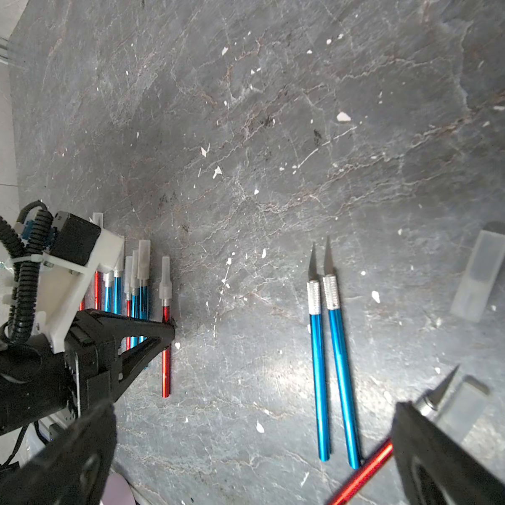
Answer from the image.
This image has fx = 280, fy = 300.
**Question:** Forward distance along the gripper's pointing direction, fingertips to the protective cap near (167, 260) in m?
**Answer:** 0.197m forward.

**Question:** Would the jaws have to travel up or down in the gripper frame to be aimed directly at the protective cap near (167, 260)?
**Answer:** It's down.

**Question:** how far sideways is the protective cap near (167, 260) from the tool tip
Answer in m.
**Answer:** Roughly 0.096m left for the protective cap near (167, 260).

